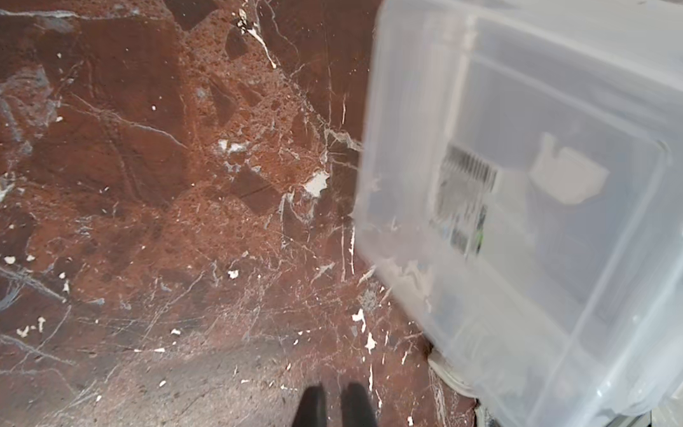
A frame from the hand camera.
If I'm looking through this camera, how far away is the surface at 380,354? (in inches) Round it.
The estimated depth of the surface at 380,354 from the camera is 14 inches.
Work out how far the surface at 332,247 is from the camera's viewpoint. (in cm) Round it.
The distance from the camera to the surface at 332,247 is 31 centimeters.
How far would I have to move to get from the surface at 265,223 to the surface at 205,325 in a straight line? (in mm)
The actual distance between the surface at 265,223 and the surface at 205,325 is close to 65 millimeters.
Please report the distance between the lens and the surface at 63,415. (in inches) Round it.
Relative to the camera, the surface at 63,415 sits at a depth of 9 inches.
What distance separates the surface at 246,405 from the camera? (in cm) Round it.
In camera coordinates, the surface at 246,405 has a depth of 28 centimeters.
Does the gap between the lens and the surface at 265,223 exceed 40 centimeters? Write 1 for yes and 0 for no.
0
